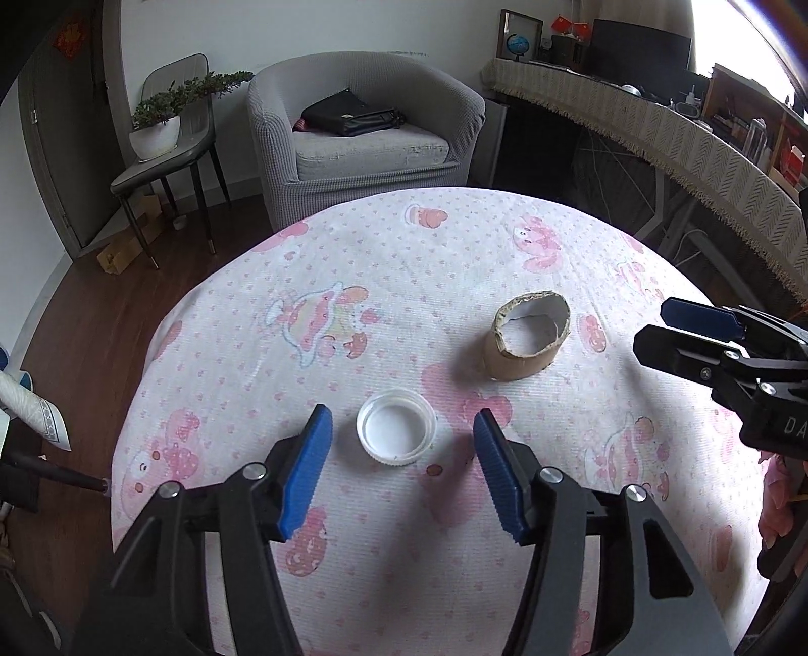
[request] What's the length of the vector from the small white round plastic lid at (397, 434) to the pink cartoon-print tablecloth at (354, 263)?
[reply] 4.4 inches
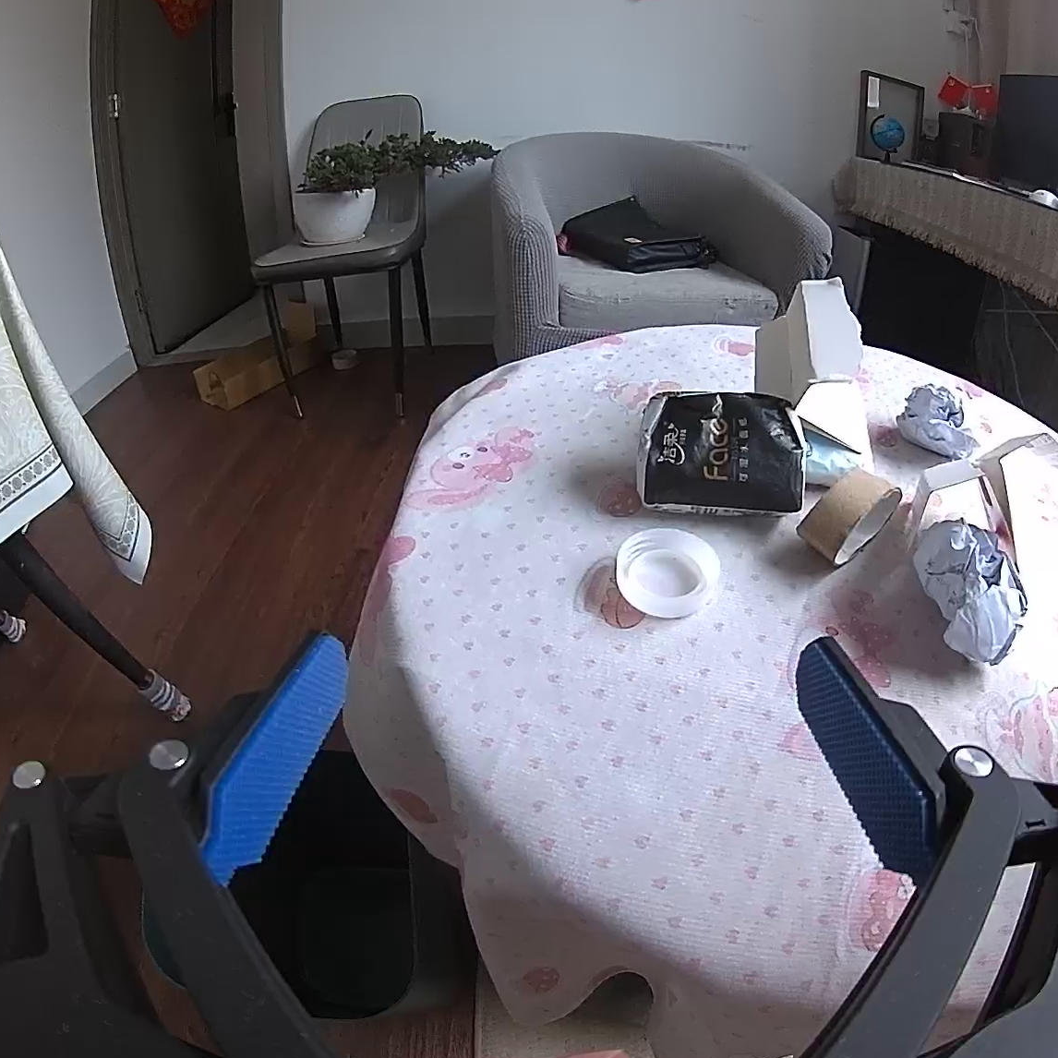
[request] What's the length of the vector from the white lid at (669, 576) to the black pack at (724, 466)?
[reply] 2.3 inches
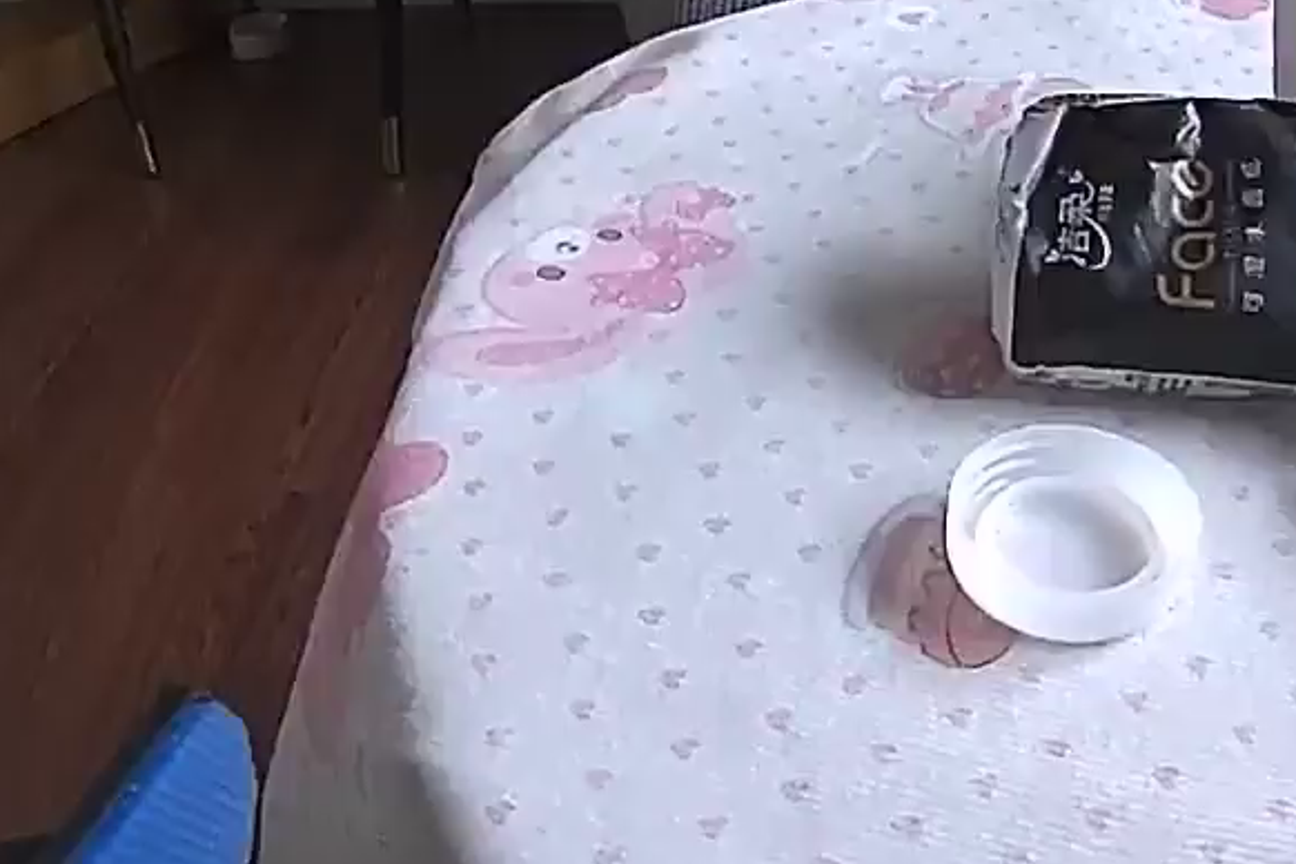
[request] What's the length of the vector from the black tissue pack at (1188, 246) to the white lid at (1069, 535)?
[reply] 2.4 inches
